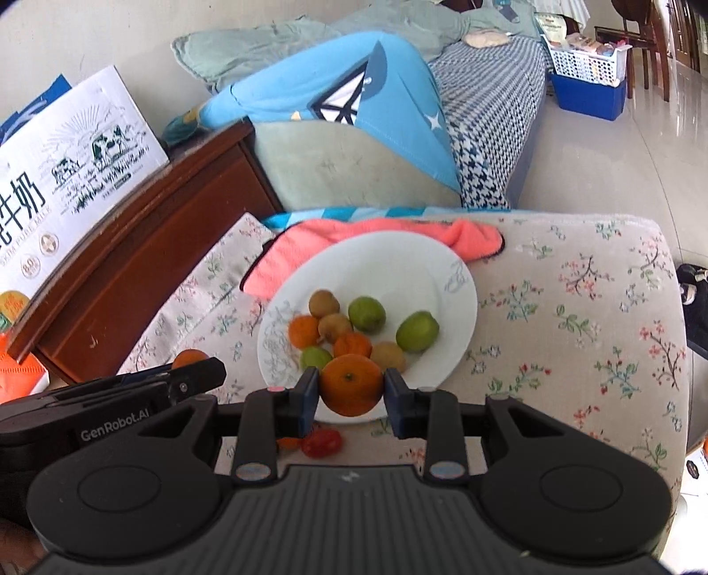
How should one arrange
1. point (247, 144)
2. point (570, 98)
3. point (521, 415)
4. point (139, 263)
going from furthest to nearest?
point (570, 98), point (247, 144), point (139, 263), point (521, 415)

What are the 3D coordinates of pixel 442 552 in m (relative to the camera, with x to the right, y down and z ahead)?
(0.014, 0.037, 0.036)

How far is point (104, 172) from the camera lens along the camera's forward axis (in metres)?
0.345

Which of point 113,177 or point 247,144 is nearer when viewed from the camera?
point 113,177

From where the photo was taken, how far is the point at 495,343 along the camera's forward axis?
239 mm

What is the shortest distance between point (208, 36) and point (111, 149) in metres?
0.518

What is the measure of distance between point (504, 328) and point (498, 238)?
4.08 inches

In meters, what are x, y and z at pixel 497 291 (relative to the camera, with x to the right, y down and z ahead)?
(0.132, -0.006, 0.273)

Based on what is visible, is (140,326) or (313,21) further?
(313,21)

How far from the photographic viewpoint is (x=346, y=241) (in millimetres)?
357

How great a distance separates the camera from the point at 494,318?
0.255 meters

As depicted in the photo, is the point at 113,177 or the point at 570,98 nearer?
the point at 113,177

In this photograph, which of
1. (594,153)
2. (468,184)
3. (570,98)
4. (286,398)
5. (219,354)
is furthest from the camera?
(570,98)

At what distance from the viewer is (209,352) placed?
1.154 feet

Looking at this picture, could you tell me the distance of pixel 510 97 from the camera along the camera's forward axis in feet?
2.132

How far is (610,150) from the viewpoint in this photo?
879mm

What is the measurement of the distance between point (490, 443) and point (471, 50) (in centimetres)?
149.5

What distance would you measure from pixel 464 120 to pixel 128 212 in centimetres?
52.5

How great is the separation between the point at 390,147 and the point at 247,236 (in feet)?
0.827

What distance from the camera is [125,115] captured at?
1.133ft

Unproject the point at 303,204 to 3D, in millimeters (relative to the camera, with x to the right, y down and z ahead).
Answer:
(-77, -159, 544)

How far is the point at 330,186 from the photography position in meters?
0.483

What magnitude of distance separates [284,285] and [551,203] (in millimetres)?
860
